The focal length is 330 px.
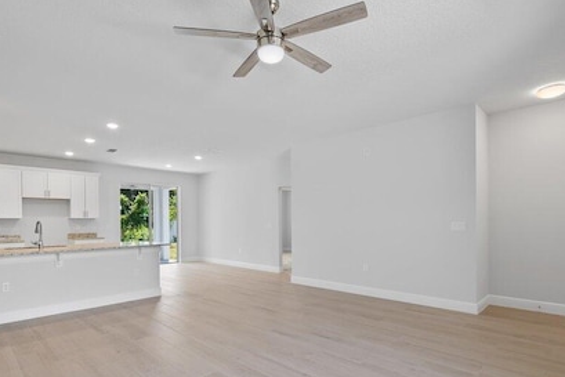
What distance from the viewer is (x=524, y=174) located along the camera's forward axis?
4528 millimetres

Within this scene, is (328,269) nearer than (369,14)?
No

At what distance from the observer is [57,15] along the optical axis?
7.93ft

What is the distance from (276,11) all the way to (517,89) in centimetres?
309

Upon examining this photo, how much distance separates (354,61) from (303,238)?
3.72 meters

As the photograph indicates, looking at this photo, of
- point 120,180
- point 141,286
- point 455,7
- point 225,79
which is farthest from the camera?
point 120,180

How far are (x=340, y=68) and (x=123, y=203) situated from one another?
7.31 meters

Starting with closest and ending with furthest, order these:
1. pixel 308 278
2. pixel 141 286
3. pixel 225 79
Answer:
pixel 225 79
pixel 141 286
pixel 308 278

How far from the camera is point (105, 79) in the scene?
345cm

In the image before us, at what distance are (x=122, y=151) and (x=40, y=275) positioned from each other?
3.23 metres

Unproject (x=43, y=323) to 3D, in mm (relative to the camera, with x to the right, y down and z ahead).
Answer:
(-2842, 1616, 3716)

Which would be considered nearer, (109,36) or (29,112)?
(109,36)

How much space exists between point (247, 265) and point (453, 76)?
20.6ft

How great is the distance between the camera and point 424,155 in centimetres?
478

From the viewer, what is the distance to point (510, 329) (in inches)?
140

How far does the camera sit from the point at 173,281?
6.62 metres

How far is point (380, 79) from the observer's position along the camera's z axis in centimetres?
359

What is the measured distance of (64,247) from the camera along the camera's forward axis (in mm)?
4406

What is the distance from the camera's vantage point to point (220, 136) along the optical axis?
573 centimetres

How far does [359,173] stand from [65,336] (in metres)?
4.51

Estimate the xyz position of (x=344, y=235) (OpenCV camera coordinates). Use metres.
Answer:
(1.03, 0.82, 5.57)

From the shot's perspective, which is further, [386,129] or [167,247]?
[167,247]

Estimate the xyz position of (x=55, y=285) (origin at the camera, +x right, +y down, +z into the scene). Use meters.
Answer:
(-3.00, 1.29, 4.19)
